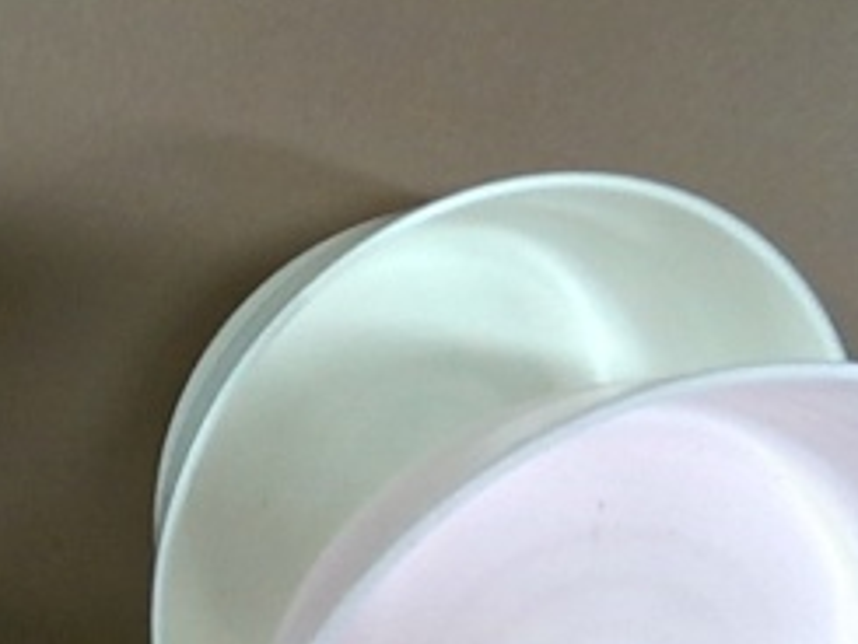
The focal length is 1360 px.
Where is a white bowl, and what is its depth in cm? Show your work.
Location: (418, 383)
Opposite edges: (160, 580), (719, 207)
Apparent span = √((719 - 160)² + (580 - 207)²) = 672 px
True span ≈ 11.5 cm
Depth = focal length · true span / apparent span = 1360 · 11.5 / 672 = 23.3 cm
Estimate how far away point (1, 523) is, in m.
0.220
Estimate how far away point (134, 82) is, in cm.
21.3
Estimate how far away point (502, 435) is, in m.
0.153
